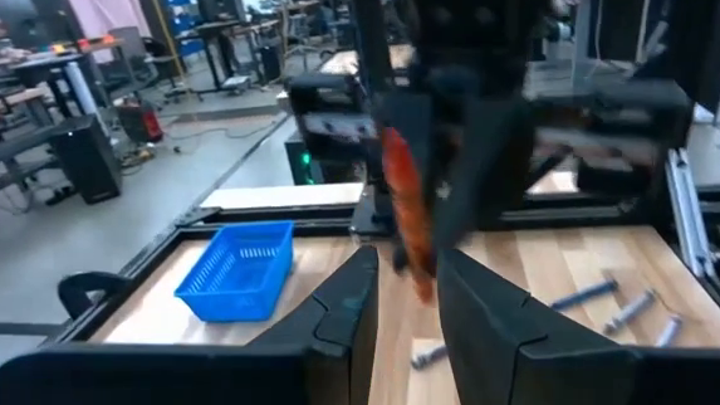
- Which one is closer to the lens, the orange crayon at (405, 213) or the point at (700, 229), in this image?
- That would be the orange crayon at (405, 213).
- Looking at this photo, what's the depth of the point at (125, 84)? Round it.
- Estimated at 182 inches.
- Of the point at (8, 225) and the point at (491, 293), which one is farther from the camera?
- The point at (8, 225) is the more distant one.
- Range to the point at (76, 259)? Round it.
- 97 inches, roughly.
- As seen in the photo, which lies farther from the camera: the point at (473, 287) or the point at (696, 394)?
- The point at (473, 287), it's more distant.
